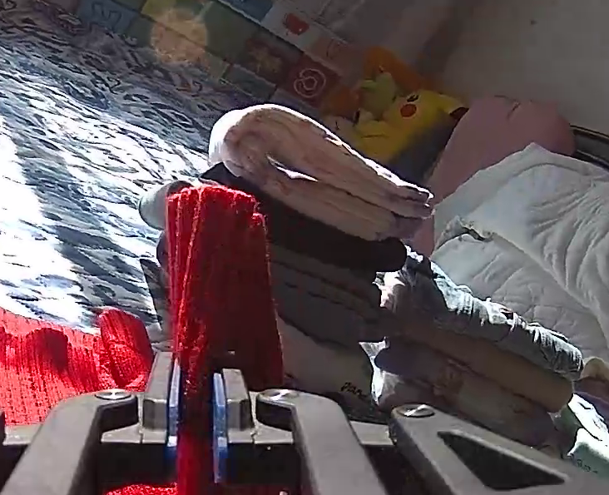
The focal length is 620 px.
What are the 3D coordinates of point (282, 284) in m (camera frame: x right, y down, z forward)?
(-0.020, 0.035, 0.577)

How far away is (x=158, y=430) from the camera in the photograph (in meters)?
0.101

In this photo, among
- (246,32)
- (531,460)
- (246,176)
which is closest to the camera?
(531,460)

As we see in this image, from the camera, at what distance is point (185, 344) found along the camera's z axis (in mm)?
147

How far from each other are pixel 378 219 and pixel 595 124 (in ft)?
4.004

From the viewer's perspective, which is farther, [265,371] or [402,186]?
[402,186]

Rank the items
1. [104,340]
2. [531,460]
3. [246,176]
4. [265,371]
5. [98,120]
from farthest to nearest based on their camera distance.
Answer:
[98,120] → [246,176] → [104,340] → [265,371] → [531,460]

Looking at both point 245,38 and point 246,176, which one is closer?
point 246,176

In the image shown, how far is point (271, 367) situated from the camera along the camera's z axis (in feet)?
0.507

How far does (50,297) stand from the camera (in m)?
0.463

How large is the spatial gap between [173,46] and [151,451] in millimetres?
1831

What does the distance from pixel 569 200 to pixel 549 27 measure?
908 mm

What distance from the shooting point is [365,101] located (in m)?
2.040

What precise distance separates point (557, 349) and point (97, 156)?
26.58 inches

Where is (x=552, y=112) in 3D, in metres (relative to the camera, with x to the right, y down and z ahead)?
(0.649, -0.334, 1.489)

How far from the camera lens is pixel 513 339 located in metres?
0.633

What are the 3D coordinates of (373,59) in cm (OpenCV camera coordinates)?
(24.8, -62.9, 203.2)

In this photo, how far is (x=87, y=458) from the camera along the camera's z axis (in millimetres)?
83

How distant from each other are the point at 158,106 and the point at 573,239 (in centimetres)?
97.0

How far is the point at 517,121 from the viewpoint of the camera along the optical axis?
152.7 cm

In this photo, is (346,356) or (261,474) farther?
(346,356)

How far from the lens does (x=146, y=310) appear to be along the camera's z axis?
1.779ft

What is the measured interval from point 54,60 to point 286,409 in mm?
1379
